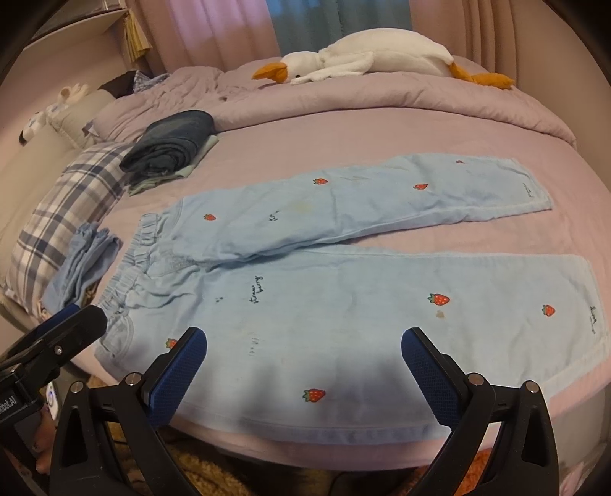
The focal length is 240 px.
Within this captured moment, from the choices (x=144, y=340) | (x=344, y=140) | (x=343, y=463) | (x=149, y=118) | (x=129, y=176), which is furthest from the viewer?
(x=149, y=118)

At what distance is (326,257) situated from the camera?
0.819ft

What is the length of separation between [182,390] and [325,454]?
0.136m

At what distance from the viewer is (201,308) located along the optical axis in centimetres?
24.0

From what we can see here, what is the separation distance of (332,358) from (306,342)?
0.092 feet

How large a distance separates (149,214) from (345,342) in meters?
0.367

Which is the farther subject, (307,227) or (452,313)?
(307,227)

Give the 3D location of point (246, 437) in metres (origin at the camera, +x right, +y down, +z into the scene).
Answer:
(-0.051, 0.154, 0.160)

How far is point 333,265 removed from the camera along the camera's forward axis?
0.243 metres

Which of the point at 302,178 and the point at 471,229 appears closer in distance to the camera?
the point at 471,229

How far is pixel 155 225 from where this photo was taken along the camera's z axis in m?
0.334

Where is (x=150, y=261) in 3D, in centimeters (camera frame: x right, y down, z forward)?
(-23.0, 0.0, 29.8)

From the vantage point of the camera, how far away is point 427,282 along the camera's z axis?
0.682 ft

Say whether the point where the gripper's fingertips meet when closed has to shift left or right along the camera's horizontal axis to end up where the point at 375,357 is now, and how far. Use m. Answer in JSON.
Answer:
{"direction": "right", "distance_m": 0.057}

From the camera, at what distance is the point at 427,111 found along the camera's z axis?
449mm

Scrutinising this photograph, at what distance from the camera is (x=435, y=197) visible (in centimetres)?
23.9

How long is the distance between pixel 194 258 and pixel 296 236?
122 mm

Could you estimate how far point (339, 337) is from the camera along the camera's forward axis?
0.196 m

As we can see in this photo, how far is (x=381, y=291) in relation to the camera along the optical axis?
21.4 cm

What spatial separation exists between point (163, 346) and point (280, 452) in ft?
0.533

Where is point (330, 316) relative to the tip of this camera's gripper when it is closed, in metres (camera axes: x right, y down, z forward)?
(0.022, 0.014, 0.081)

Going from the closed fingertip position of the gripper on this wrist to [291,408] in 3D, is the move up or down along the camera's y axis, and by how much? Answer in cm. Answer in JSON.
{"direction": "down", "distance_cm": 8.4}

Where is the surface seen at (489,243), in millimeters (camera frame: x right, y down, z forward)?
(217, -21, 215)

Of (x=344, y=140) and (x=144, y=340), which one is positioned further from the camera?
(x=344, y=140)

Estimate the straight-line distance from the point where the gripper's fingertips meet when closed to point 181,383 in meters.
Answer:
0.074

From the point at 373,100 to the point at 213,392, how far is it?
65.2cm

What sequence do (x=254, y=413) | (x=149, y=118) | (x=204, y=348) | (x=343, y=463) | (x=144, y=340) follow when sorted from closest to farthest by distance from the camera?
(x=204, y=348) → (x=343, y=463) → (x=254, y=413) → (x=144, y=340) → (x=149, y=118)
